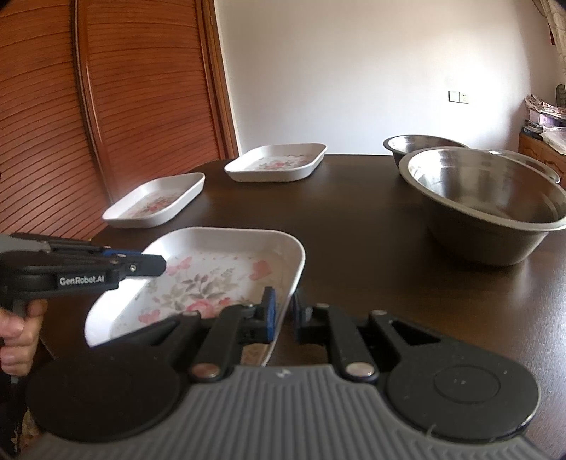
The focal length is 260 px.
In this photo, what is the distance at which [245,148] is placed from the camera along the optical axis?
92.71 inches

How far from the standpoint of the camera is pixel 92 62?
54.7 centimetres

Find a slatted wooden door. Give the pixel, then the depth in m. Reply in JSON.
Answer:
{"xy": [124, 105], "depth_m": 0.730}

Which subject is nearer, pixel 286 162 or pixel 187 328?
pixel 187 328

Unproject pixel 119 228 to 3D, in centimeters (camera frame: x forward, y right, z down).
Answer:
(31.9, -23.4, -0.9)

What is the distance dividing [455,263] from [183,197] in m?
0.308

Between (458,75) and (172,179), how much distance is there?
2010 mm

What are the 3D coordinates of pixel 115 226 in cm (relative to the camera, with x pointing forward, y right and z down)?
(31.6, -23.9, -1.3)

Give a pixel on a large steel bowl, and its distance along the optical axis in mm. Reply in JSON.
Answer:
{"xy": [485, 198], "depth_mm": 208}

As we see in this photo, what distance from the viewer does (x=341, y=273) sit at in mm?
186

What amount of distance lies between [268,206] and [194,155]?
979mm

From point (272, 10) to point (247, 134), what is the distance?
1.183 m

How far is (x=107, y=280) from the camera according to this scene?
0.134m

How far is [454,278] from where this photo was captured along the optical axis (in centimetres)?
15.9

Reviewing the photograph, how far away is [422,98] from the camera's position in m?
1.540

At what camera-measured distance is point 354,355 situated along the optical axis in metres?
0.060

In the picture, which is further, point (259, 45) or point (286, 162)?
point (259, 45)

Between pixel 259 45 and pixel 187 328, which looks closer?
pixel 187 328

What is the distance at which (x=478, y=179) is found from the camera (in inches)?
8.18
